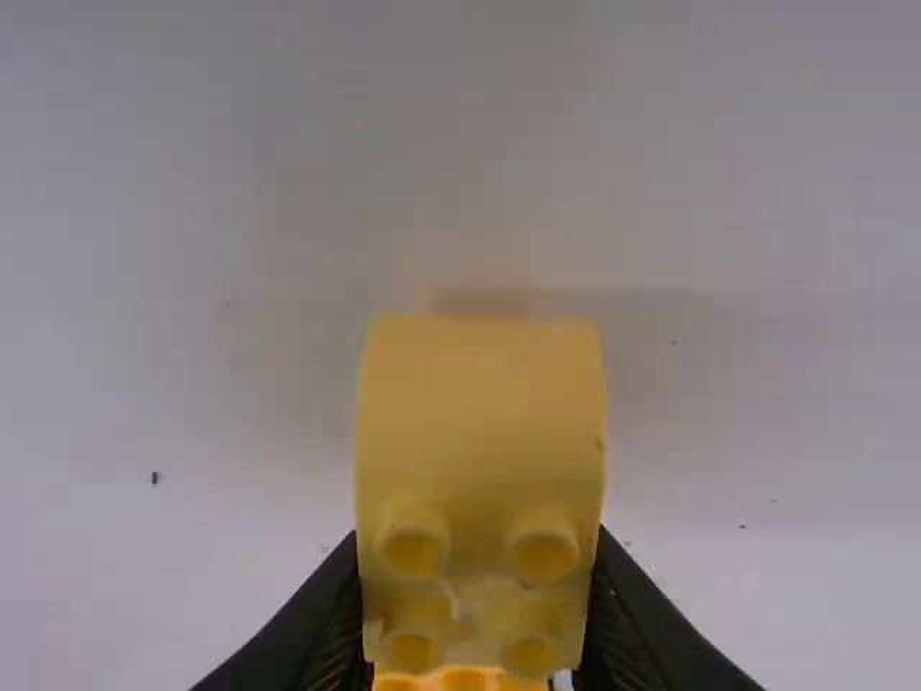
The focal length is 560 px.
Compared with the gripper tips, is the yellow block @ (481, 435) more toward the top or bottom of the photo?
top
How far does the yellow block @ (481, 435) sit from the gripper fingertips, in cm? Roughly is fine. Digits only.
3
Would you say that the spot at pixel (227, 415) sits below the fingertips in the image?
no
